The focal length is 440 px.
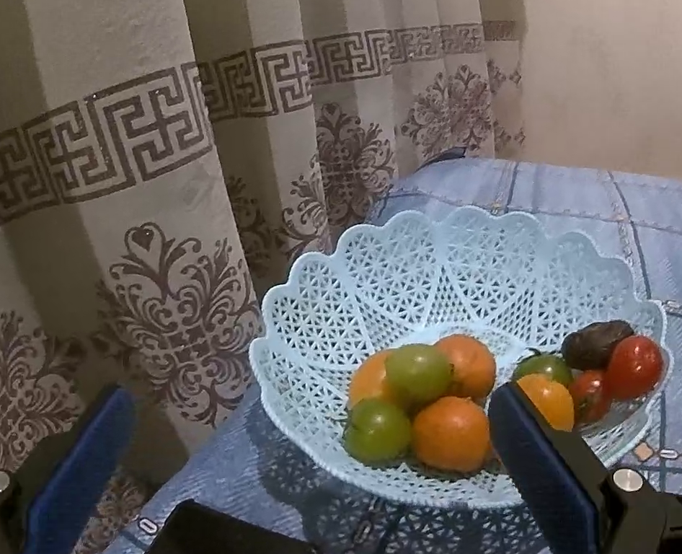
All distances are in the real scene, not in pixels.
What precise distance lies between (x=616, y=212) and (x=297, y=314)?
0.331m

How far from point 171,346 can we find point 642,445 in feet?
0.862

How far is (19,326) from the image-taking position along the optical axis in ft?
0.686

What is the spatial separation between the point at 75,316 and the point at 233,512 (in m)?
0.149

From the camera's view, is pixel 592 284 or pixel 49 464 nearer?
pixel 49 464

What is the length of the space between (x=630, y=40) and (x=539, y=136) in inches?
14.77

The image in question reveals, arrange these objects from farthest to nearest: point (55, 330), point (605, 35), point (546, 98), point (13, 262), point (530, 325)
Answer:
point (546, 98)
point (605, 35)
point (530, 325)
point (55, 330)
point (13, 262)

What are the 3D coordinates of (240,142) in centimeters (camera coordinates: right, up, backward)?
(-7.4, 10.0, -31.5)

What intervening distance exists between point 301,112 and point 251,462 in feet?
0.741

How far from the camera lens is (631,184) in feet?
1.441

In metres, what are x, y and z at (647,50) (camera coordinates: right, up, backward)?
(0.768, 0.543, -0.791)

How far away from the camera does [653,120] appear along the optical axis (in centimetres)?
87.3

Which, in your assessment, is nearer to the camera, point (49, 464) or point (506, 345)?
point (49, 464)

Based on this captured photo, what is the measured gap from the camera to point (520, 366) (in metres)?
0.209

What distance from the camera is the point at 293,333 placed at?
24.6 cm

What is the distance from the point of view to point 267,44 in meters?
0.261

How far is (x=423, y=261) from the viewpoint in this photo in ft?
0.993

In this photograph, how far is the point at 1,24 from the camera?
13.8cm

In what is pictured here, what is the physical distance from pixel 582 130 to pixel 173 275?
1.121m

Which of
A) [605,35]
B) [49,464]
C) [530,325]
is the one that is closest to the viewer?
[49,464]

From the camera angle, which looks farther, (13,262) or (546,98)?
(546,98)

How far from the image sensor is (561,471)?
0.075m

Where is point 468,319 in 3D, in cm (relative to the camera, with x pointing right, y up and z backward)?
(8.5, -2.9, -28.6)
